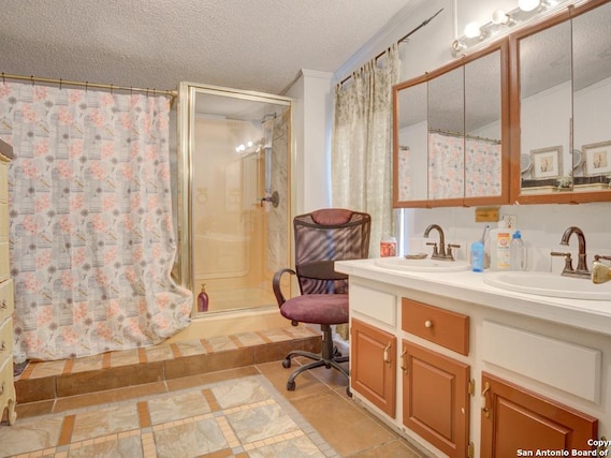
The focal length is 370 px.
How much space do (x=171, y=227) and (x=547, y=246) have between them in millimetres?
2442

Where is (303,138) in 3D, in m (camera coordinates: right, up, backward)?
(-0.02, 0.80, -3.29)

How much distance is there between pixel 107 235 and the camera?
271 centimetres

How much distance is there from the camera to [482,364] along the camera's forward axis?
4.29 ft

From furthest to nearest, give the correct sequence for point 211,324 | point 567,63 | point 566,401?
point 211,324
point 567,63
point 566,401

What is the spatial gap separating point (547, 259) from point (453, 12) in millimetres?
1439

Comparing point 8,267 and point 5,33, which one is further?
point 5,33

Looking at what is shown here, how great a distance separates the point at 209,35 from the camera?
2.66m

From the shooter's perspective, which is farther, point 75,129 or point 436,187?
point 75,129

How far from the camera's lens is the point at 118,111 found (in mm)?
2763

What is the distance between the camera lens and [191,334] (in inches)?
114

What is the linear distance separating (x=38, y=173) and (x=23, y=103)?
0.47m

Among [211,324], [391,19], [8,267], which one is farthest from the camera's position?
[211,324]

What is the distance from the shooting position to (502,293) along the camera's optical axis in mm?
1206

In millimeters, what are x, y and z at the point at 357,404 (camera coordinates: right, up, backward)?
(293, -998, -2109)

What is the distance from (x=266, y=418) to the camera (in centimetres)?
199

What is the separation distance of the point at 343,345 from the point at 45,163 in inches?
99.7

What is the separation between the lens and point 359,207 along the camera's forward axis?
2773 mm

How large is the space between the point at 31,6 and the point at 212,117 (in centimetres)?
140

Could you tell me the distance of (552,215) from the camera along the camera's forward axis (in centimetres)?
158

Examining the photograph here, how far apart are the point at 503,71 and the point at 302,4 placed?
1297 millimetres

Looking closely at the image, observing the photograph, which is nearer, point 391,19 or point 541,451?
point 541,451

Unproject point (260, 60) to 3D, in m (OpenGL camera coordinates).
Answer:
(-0.37, 1.38, -3.06)
